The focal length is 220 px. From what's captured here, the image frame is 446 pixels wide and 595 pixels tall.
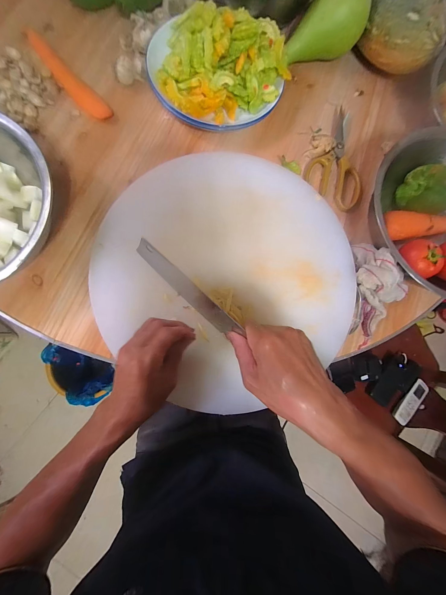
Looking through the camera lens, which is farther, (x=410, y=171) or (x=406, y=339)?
(x=406, y=339)

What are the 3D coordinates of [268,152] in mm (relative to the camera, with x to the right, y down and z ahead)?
(89, -288, 440)

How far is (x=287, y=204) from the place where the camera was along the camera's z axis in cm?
36.9

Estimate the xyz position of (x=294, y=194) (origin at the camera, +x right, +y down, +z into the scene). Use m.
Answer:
(0.120, -0.171, 0.371)

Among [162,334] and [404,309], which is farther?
[404,309]

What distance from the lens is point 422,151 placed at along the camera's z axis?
1.311 ft

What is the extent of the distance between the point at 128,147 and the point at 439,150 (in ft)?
1.808

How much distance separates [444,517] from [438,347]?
134.7cm

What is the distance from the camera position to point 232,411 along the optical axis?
323mm

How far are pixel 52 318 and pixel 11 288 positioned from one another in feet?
0.242

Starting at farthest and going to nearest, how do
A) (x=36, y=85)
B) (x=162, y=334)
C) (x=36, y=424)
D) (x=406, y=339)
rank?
1. (x=36, y=424)
2. (x=406, y=339)
3. (x=36, y=85)
4. (x=162, y=334)

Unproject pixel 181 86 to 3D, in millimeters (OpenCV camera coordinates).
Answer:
(-71, -362, 381)

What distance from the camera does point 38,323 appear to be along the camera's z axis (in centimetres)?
33.9

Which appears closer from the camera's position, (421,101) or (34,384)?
(421,101)

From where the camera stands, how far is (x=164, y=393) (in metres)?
0.275

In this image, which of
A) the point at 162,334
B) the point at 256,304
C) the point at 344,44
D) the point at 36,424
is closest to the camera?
the point at 162,334

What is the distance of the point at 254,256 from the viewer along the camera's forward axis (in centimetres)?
36.6

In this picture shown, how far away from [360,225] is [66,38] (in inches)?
25.93

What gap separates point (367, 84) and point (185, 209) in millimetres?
500

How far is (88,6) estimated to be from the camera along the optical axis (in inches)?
17.48

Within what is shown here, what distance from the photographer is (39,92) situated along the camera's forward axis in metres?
0.391

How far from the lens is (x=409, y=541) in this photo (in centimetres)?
25.4

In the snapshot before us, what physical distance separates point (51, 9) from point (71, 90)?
192 millimetres
